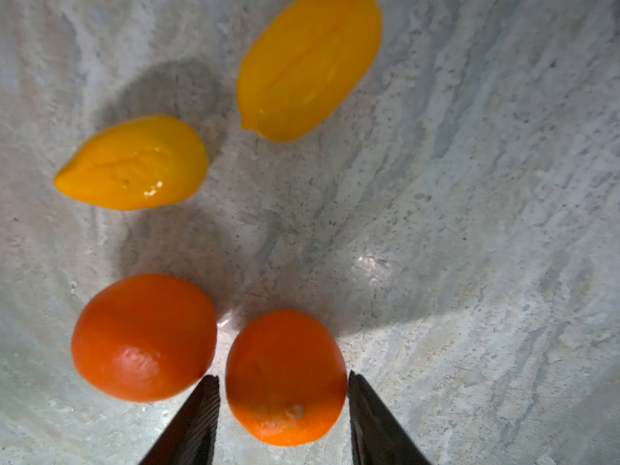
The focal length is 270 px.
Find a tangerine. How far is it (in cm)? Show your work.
Pixel: (284, 375)
Edges: (226, 378), (346, 378)
Apparent size = 346 − 226 = 120 px
Real size ≈ 4.0 cm
Distance = focal length × real size ÷ apparent size = 270 × 4.0 ÷ 120 = 9.0 cm
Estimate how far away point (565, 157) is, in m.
0.083
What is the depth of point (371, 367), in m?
0.116
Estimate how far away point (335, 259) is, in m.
0.097
